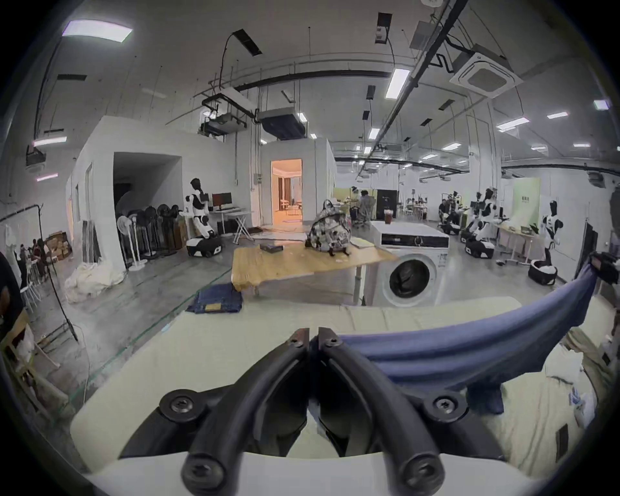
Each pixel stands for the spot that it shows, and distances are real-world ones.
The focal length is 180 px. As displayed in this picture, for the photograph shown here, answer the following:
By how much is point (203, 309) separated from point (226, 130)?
6065mm

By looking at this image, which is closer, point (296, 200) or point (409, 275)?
point (409, 275)

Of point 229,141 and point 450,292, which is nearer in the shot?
point 450,292

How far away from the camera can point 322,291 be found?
225.0 cm

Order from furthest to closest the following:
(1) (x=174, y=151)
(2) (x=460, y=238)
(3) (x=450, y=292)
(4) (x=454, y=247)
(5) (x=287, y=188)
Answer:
(5) (x=287, y=188) → (2) (x=460, y=238) → (4) (x=454, y=247) → (1) (x=174, y=151) → (3) (x=450, y=292)

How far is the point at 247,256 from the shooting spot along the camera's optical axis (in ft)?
3.624

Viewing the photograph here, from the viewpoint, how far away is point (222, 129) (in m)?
4.475

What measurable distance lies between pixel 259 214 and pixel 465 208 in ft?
23.698

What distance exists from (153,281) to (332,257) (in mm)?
2926

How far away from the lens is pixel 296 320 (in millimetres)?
767

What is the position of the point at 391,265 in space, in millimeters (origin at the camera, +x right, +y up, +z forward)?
(618, -133, 1306)

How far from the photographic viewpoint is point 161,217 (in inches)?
136.95

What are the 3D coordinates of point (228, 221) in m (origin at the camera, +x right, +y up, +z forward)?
(-2.413, 0.810, 5.075)

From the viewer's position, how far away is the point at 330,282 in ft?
8.123

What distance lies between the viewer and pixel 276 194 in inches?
256.63

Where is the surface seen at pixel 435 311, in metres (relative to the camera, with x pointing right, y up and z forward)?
(0.629, -0.316, 0.754)

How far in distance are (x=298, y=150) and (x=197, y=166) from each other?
3310 millimetres

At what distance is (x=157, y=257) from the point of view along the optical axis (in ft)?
10.702

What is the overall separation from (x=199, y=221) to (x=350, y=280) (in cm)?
295.6

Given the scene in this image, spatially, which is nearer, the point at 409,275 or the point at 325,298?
the point at 409,275

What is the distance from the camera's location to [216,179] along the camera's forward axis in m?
4.915

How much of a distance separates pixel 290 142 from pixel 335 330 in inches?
253.13

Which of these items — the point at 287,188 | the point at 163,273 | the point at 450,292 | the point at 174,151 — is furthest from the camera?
the point at 287,188
